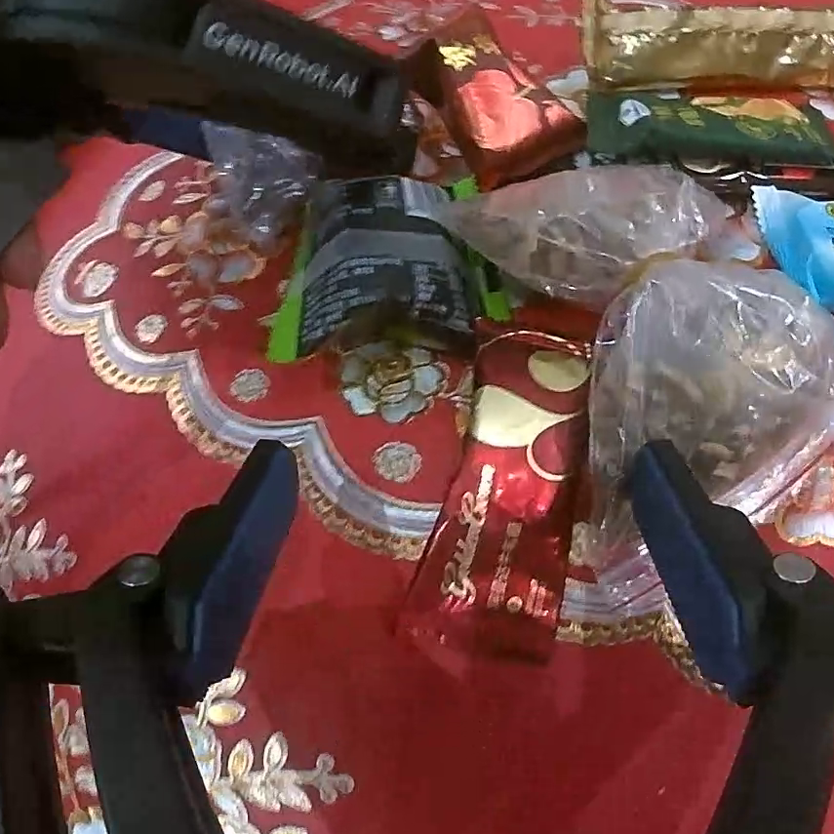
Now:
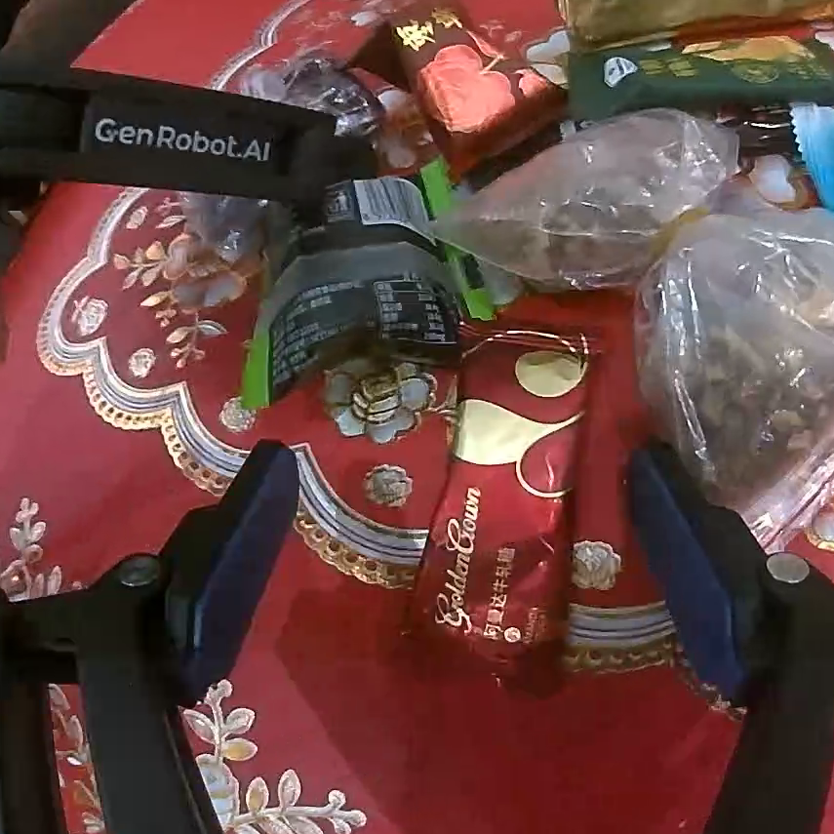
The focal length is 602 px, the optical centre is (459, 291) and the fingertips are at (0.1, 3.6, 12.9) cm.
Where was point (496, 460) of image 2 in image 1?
[508, 442]
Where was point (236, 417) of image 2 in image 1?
[247, 387]
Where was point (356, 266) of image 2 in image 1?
[398, 247]
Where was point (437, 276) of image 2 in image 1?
[463, 273]
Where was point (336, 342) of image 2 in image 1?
[369, 312]
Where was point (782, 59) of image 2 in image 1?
[780, 119]
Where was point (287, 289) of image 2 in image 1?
[329, 257]
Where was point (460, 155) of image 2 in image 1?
[488, 171]
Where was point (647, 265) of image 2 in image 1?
[617, 291]
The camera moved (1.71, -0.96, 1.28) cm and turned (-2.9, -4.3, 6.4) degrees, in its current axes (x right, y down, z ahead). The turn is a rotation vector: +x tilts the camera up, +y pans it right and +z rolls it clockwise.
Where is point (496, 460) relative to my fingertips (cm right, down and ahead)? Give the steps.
In image 1: (508, 442)
Lens distortion: small
Corrected for the turn = (508, 442) rotated by (2.9, 4.3, -6.4) degrees = (568, 402)
Shift in x = 568 − 496 = 72 px
Pixels from centre = 568 − 459 = 109 px
Depth = (focal length × move right − pixels from centre × move ahead) ÷ shift = (602 × 1.71 − 109 × 1.28) ÷ 72 = (1029.42 − 139.52) ÷ 72 = 889.9 ÷ 72 = 12.4 cm
Right of the camera = (x − centre x) × depth ÷ focal length = (496 − 459) × 12.4 ÷ 602 = 0.8 cm
Down from the camera = (y − centre y) × depth ÷ focal length = (460 − 291) × 12.4 ÷ 602 = 3.5 cm
Offset = (right, down, depth) − fingertips = (0.8, 3.5, 12.4) − (0.1, 3.6, 12.9) = (0.7, -0.1, -0.5) cm
Between the fingers? yes
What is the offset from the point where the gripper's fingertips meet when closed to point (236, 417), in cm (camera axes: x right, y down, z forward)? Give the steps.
In image 1: (247, 387)
Lens distortion: small
Corrected for the turn = (247, 387) rotated by (2.9, 4.3, -6.4) degrees = (308, 374)
Shift in x = 308 − 236 = 72 px
Pixels from centre = 308 − 459 = -151 px
Depth = (focal length × move right − pixels from centre × move ahead) ÷ shift = (602 × 1.71 − (-151) × 1.28) ÷ 72 = (1029.42 − (-193.28)) ÷ 72 = 1222.7 ÷ 72 = 17.0 cm
Right of the camera ≈ -6.7 cm
Down from the camera ≈ 3.8 cm
Offset = (right, down, depth) − fingertips = (-6.7, 3.8, 17.0) − (0.1, 3.6, 12.9) = (-6.8, 0.2, 4.1) cm
Between the fingers? no
